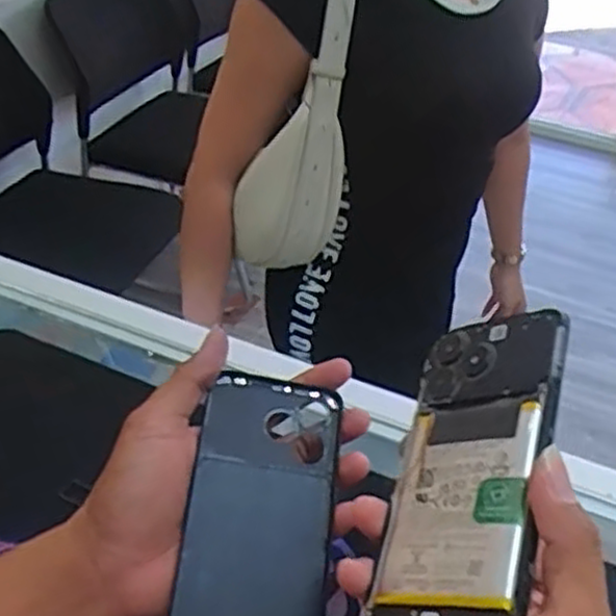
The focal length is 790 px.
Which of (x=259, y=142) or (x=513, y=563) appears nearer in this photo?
(x=513, y=563)

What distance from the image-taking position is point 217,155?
912mm

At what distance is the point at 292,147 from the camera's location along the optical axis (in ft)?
2.74

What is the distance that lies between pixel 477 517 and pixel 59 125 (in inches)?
72.55

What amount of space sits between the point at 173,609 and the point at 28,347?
0.891ft

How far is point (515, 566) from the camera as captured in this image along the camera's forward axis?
0.29 meters

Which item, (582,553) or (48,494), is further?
(48,494)

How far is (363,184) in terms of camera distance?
92.0 cm

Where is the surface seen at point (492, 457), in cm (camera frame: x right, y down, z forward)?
(7.7, 6.2, 32.2)

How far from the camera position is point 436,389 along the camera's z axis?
369 mm

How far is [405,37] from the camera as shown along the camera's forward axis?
83.3cm

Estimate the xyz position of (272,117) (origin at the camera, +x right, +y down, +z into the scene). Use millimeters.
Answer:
(-38, -209, 874)

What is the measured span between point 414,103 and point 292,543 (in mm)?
603

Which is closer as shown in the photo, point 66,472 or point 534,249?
point 66,472

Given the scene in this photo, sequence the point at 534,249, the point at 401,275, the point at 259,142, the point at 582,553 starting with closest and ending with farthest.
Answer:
the point at 582,553 < the point at 259,142 < the point at 401,275 < the point at 534,249

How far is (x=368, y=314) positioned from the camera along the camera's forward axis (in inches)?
40.20

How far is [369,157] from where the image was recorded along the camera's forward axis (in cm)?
89.9

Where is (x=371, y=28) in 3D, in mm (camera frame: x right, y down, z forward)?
(67, -287, 814)

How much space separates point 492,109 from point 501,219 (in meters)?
0.27

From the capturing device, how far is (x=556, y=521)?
28.4 cm

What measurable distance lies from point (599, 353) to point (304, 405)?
1.85m

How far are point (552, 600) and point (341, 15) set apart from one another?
65.1 cm

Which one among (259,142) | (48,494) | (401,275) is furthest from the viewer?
(401,275)
